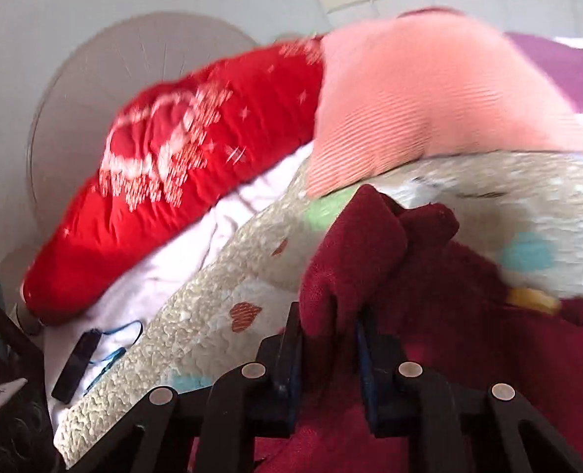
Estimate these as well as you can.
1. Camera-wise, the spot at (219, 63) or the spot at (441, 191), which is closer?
From the camera's viewpoint, the closer of the spot at (219, 63) and the spot at (441, 191) is the spot at (441, 191).
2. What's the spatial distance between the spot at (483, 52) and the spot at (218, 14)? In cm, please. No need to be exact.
Going straight from the spot at (483, 52) to the spot at (218, 14) covers 161 cm.
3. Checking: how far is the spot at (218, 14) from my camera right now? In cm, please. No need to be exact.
The distance between the lens and the spot at (218, 14) is 134 cm.
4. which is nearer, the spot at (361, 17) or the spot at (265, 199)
Between the spot at (361, 17) and the spot at (265, 199), the one closer to the camera is the spot at (265, 199).
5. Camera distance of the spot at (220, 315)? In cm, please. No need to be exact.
From the lens, the spot at (220, 315) is about 36 cm away.
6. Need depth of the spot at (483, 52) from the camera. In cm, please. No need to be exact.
The distance between the lens and the spot at (483, 52) is 28 cm.
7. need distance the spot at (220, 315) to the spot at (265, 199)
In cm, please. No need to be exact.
The spot at (220, 315) and the spot at (265, 199) sit about 24 cm from each other.
